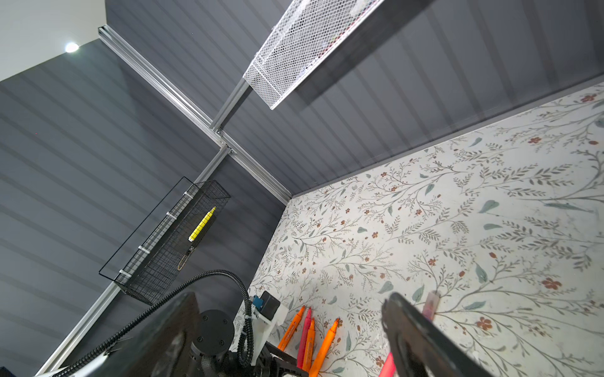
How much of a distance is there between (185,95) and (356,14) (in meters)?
0.734

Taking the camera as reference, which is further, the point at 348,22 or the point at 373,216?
the point at 373,216

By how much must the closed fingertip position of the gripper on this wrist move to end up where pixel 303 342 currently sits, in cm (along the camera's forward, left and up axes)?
(36.5, -2.9, -27.4)

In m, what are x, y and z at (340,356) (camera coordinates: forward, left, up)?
(0.398, -0.094, -0.305)

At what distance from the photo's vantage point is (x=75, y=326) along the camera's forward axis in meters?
0.556

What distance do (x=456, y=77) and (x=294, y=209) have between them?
666 mm

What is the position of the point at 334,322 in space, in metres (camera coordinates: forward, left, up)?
(0.439, -0.091, -0.270)

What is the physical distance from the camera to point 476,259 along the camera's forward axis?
33.4 cm

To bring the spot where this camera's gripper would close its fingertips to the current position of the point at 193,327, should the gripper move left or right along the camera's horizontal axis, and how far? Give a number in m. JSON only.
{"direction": "left", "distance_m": 0.041}

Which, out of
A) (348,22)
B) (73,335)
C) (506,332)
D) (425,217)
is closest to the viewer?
(506,332)

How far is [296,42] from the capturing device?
0.449m

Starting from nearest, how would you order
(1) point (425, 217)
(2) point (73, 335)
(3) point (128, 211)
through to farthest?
(1) point (425, 217), (2) point (73, 335), (3) point (128, 211)

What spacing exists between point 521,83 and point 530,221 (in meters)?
0.293

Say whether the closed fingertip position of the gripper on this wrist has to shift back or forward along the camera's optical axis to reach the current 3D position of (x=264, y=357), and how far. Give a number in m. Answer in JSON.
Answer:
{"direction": "forward", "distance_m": 0.233}

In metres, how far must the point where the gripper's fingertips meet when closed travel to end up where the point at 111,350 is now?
0.287

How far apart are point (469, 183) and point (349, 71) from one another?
0.364 metres

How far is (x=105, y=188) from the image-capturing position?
66.7 cm

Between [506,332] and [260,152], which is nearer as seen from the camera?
[506,332]

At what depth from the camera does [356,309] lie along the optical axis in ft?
1.414

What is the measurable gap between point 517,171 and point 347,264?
362mm

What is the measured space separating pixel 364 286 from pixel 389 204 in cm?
20.4

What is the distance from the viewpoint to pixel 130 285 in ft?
2.088

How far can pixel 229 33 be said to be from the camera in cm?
60.3

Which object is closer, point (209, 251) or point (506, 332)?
point (506, 332)

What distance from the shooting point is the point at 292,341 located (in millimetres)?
501

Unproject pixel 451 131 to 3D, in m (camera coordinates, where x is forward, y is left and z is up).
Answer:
(0.548, -0.418, 0.128)

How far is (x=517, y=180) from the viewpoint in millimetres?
358
